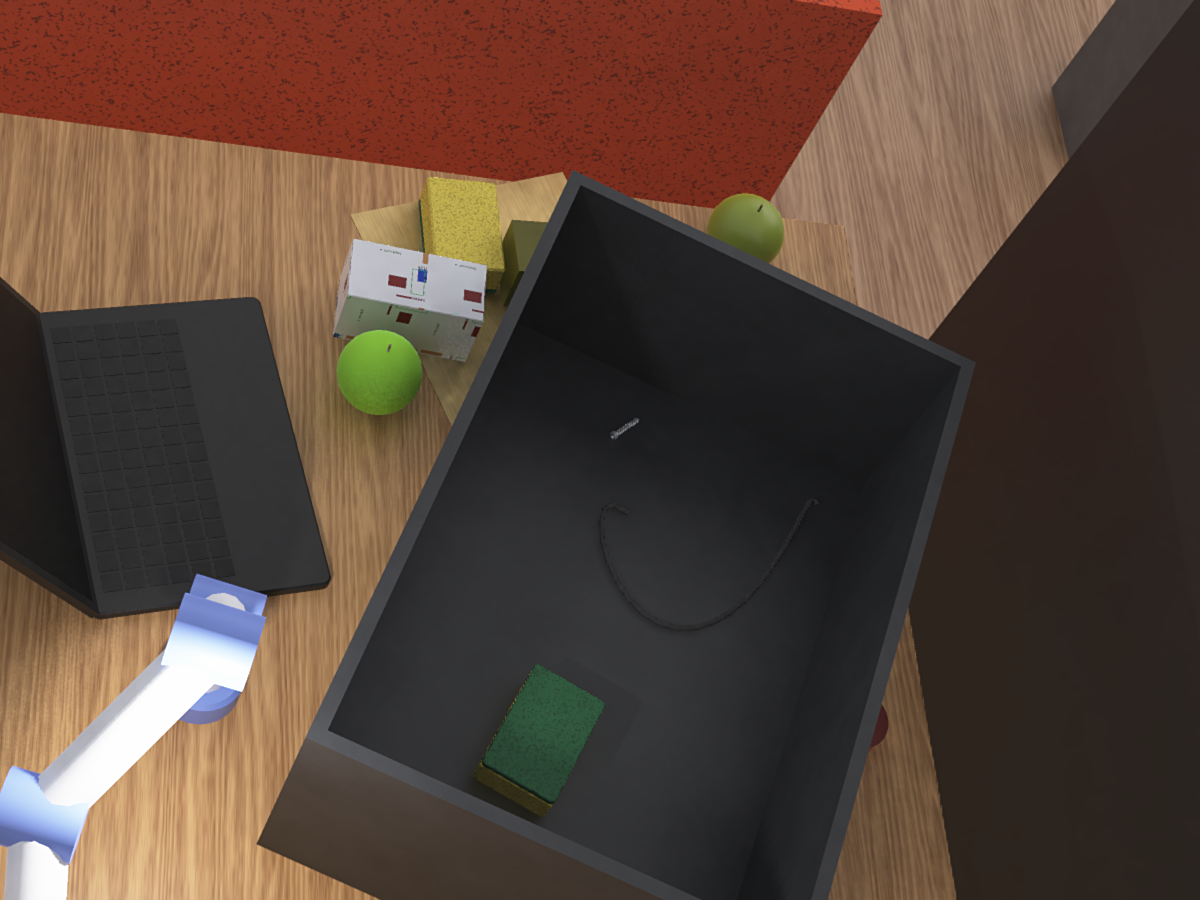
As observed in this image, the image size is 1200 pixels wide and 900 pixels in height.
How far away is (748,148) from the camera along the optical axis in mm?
2315

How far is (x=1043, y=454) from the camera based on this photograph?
2.100 metres

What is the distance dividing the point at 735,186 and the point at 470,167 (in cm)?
31.5

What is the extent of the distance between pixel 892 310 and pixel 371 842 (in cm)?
166.6

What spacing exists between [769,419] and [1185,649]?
17.28 inches

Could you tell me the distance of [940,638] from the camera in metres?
2.283

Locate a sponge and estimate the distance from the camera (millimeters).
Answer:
(463, 224), 1950 millimeters

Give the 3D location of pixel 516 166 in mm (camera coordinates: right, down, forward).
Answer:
(-96, -324, 2312)

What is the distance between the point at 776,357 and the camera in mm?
1875

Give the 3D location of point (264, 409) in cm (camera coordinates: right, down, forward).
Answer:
(-30.1, -3.6, 181.1)

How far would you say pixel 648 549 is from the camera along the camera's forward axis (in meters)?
1.867

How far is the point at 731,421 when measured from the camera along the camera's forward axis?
196.9 centimetres

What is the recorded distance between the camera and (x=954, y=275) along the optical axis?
3.082 metres

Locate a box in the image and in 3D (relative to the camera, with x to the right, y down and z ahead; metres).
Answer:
(411, 298), at (-0.172, -0.139, 1.848)

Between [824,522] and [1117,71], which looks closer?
[824,522]

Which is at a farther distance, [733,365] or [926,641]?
[926,641]

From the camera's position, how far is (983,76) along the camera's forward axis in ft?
10.933

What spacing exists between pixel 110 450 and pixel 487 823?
522 millimetres

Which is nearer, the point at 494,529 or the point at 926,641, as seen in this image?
the point at 494,529
